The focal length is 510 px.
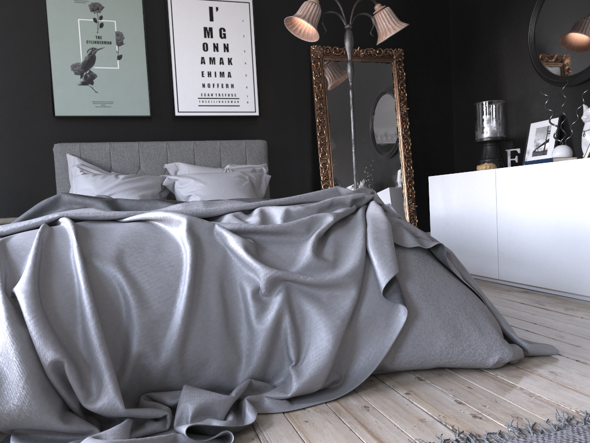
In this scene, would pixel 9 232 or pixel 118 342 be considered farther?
pixel 9 232

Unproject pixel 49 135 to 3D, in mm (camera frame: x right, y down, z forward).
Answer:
(-2048, -803, 4258)

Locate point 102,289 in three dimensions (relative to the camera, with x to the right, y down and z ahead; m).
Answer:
(-0.68, 0.20, 1.80)

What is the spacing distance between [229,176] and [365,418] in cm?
272

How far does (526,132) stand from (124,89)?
3480mm

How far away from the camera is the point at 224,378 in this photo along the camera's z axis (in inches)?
72.3

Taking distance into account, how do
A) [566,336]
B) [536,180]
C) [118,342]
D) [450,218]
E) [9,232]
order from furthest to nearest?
1. [450,218]
2. [536,180]
3. [566,336]
4. [9,232]
5. [118,342]

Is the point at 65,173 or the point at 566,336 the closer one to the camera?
the point at 566,336

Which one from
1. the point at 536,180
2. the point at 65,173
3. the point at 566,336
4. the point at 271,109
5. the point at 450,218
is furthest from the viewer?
the point at 271,109

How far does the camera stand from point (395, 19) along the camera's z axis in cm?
433

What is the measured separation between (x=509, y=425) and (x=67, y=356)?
1.37 m

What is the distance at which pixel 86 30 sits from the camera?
4263 mm

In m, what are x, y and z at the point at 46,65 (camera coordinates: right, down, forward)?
(-2.06, -1.38, 4.23)

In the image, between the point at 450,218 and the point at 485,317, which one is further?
the point at 450,218

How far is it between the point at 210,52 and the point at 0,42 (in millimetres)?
1686

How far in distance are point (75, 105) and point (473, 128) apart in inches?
146

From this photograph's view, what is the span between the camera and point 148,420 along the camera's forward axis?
1.63m

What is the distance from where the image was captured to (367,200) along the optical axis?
239 cm

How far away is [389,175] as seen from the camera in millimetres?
5052

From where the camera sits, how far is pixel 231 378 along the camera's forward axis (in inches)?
72.9

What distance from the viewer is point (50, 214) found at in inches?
95.4

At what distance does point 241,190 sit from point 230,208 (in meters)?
1.73

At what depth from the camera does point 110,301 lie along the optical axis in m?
1.79
